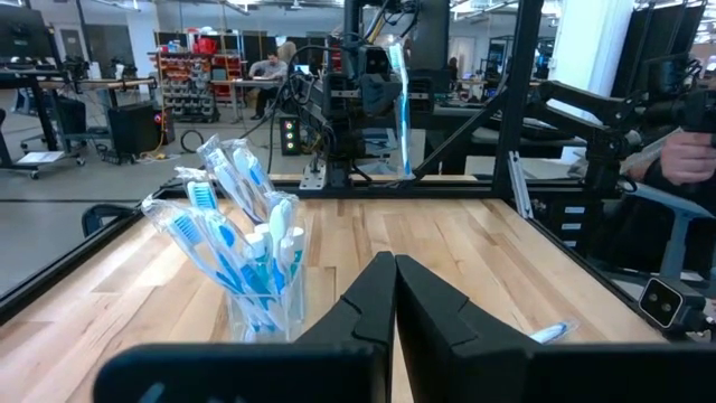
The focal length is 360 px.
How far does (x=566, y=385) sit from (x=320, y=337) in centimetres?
3.6

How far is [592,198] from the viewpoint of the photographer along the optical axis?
87.2 centimetres

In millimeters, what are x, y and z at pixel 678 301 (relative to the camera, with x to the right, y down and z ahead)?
(351, 107, 396)

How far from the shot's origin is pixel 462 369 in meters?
0.05

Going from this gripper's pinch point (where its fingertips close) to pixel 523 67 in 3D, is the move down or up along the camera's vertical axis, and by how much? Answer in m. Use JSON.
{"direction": "up", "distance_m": 0.286}

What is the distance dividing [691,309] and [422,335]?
0.48 metres

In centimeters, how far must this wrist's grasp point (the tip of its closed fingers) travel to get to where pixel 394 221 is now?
59.3

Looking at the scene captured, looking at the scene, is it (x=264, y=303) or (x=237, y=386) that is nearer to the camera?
(x=237, y=386)

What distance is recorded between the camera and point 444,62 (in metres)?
1.13

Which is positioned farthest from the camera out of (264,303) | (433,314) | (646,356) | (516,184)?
(516,184)

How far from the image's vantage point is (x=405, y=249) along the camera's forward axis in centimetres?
60.4

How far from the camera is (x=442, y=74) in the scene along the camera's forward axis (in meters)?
1.16

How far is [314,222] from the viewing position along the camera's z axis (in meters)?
0.69

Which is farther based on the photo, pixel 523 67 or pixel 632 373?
pixel 523 67

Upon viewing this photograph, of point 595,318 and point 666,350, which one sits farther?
point 595,318

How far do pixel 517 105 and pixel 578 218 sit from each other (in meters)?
0.35

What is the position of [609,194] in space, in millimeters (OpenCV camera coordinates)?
(604, -26, 875)

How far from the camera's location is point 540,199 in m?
0.84

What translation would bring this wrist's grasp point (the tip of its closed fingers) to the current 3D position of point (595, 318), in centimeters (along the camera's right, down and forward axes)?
(28.5, 12.3, 34.1)

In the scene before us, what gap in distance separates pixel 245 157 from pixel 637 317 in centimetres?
51.2

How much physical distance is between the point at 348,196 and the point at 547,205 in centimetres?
47.0

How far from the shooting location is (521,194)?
0.75 metres

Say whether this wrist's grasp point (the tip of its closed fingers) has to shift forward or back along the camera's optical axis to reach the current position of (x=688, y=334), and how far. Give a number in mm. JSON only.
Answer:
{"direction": "forward", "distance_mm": 295}

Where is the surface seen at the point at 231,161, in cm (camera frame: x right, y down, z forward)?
(-14.5, -4.8, 40.4)

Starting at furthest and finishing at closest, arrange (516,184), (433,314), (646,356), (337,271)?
(516,184)
(337,271)
(433,314)
(646,356)

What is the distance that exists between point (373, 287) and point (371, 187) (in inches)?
28.73

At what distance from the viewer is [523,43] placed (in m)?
0.68
